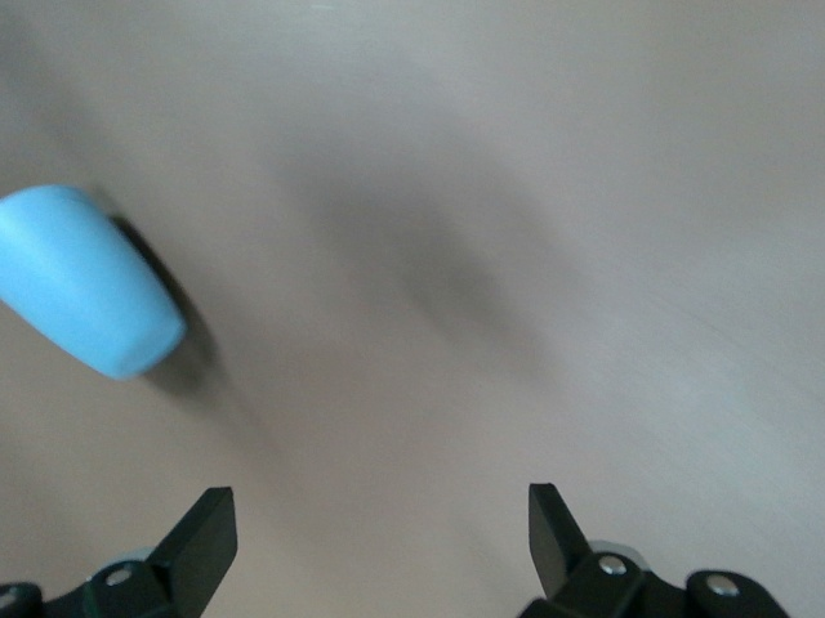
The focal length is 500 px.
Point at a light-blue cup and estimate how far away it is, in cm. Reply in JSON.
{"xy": [75, 280], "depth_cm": 27.9}
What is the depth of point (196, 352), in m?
0.33
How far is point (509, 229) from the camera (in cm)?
27.4
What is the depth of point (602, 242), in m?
0.26
